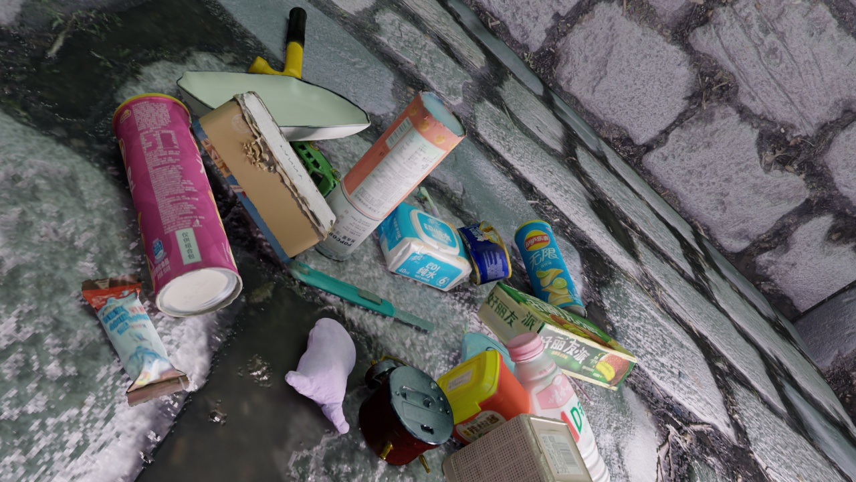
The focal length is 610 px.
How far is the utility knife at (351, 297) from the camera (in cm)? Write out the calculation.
Edge pixels: (286, 265), (433, 329)
Actual size across the view ~ 18.5 cm
Size in pixels = sqrt((433 - 286)**2 + (329 - 265)**2) = 160 px
Distance from the camera = focal length * actual size / size in pixels = 610 * 18.5 / 160 = 70.5 cm
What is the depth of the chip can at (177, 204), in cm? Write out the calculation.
Edge pixels: (151, 94), (204, 314)
Actual size across the view ~ 20.4 cm
Size in pixels = sqrt((204 - 151)**2 + (314 - 94)**2) = 226 px
Distance from the camera = focal length * actual size / size in pixels = 610 * 20.4 / 226 = 55.1 cm
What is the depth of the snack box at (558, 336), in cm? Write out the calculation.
Edge pixels: (484, 301), (628, 374)
Actual size across the view ~ 23.5 cm
Size in pixels = sqrt((628 - 484)**2 + (374 - 301)**2) = 161 px
Distance from the camera = focal length * actual size / size in pixels = 610 * 23.5 / 161 = 89.0 cm
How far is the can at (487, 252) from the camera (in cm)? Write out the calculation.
Edge pixels: (477, 223), (493, 281)
Actual size across the view ~ 8.8 cm
Size in pixels = sqrt((493 - 477)**2 + (281 - 223)**2) = 60 px
Distance from the camera = focal length * actual size / size in pixels = 610 * 8.8 / 60 = 89.5 cm
